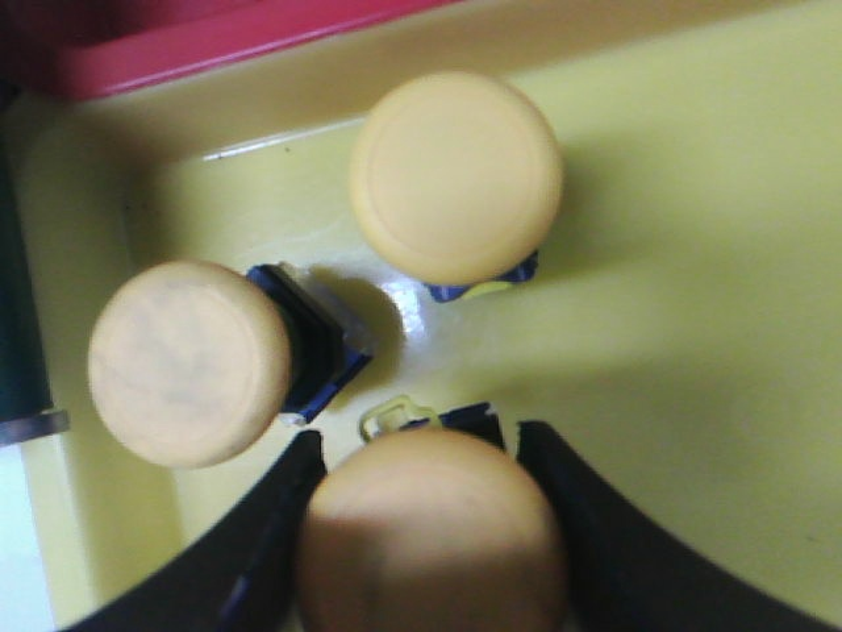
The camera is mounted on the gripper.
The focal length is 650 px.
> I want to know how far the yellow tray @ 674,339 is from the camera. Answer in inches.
Approx. 7.2 inches.
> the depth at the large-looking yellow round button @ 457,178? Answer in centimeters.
Approx. 11.4 centimeters.
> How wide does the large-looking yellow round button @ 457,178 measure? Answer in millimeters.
Approx. 37 millimeters.
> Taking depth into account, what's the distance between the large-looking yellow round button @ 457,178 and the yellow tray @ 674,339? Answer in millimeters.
Approx. 100 millimeters.
